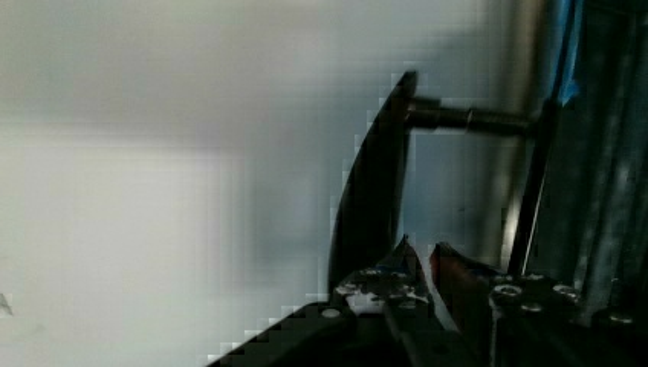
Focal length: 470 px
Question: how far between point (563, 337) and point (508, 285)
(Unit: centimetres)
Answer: About 3.9 centimetres.

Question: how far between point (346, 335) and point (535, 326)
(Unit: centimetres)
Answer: About 4.1 centimetres.

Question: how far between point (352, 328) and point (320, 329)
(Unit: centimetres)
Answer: About 1.1 centimetres.

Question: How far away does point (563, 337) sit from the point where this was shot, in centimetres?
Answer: About 9.1 centimetres.

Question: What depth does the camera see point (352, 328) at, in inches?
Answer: About 4.3 inches.

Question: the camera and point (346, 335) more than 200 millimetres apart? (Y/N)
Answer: N.

